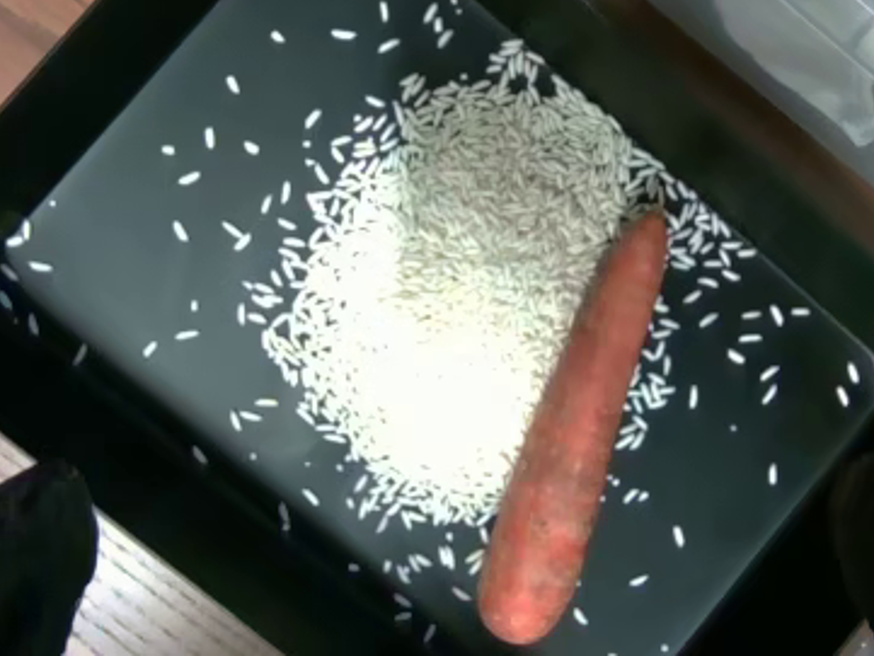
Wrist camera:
the black tray located at (x=117, y=412) forward distance from tips along the gripper's pointing direction (mm): 118
range to the carrot located at (x=545, y=519) from gripper tips (mm): 141
side offset from the jaws to the black tray located at (x=117, y=412) (mm; positive means right): -104
